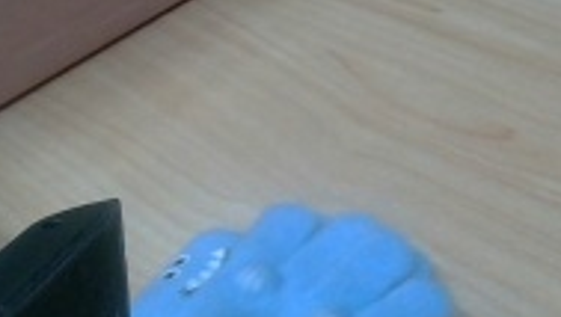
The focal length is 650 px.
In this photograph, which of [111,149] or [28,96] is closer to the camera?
[111,149]

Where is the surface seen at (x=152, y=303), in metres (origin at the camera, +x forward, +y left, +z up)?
(0.201, 0.039, -0.045)

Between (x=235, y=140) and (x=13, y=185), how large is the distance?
0.093m

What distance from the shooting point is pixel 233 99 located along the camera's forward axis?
29.5 cm

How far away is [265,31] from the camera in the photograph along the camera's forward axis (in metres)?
0.330

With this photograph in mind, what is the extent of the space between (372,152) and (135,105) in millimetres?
113

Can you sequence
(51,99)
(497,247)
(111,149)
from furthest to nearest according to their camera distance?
(51,99) > (111,149) > (497,247)

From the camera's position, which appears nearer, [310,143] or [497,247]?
[497,247]

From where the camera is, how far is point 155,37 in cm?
33.8

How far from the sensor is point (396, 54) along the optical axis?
1.001 feet

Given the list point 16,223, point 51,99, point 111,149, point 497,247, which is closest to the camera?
point 497,247

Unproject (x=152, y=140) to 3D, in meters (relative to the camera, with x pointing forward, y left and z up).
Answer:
(0.282, 0.054, 0.007)

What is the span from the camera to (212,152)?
0.272m

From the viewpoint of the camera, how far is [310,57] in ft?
1.018

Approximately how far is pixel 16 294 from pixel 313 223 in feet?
0.517

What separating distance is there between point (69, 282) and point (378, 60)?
24.4cm

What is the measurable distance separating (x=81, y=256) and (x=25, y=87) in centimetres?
25.1

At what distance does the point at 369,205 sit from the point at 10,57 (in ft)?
0.573

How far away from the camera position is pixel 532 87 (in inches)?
10.91

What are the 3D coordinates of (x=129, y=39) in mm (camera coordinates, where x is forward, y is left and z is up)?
(339, 76, 60)

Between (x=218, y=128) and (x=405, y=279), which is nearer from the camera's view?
(x=405, y=279)

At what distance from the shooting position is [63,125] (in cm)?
29.5

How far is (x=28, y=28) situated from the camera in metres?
0.297
